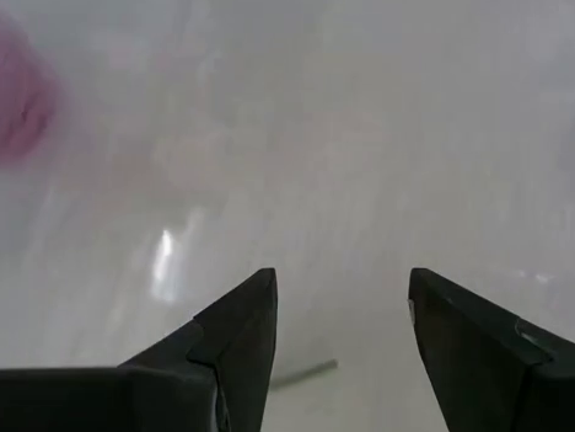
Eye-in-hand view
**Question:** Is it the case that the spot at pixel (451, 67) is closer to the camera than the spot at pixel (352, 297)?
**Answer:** No.

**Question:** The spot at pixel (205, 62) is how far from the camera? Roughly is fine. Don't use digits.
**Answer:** Twenty-five centimetres.

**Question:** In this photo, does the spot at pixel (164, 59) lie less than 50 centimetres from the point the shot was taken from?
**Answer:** Yes.

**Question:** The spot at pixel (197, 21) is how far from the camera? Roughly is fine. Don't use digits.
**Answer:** Twenty-five centimetres.

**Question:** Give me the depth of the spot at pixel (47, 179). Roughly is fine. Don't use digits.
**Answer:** Twenty-three centimetres.

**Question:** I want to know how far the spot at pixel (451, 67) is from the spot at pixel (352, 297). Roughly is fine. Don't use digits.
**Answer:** Seventeen centimetres.

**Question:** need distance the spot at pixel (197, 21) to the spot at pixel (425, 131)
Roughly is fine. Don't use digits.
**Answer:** Sixteen centimetres.

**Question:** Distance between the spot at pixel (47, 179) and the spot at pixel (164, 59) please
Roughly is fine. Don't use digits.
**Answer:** Ten centimetres.

